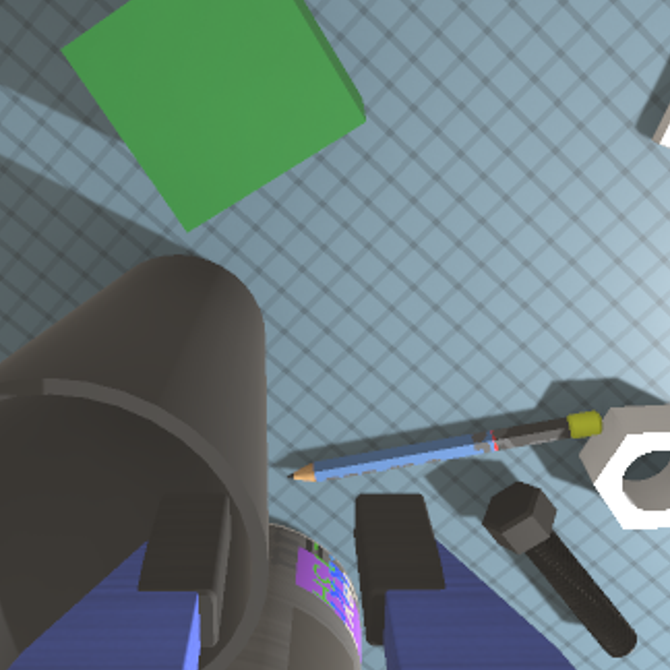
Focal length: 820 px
From the hand's current position, the cup @ (x=81, y=468) is to the left.
To be level with the pencil @ (x=453, y=447), the gripper must still advance 12cm.
The lateral shift required before the jaws line up with the bolt @ (x=532, y=534) is 7cm right.
For the jaws to point directly at the block @ (x=218, y=77), the camera frame direction is up.
Centering the tool tip on the nut @ (x=660, y=491) calls for a sideways translation of 11cm right.
The up/down move of the end effector in its own frame that lines it up with the bolt @ (x=532, y=534) is 8cm down.
I can touch the spot at pixel (x=307, y=549) with my fingertips by moving 0cm right, 9cm down and 12cm forward.
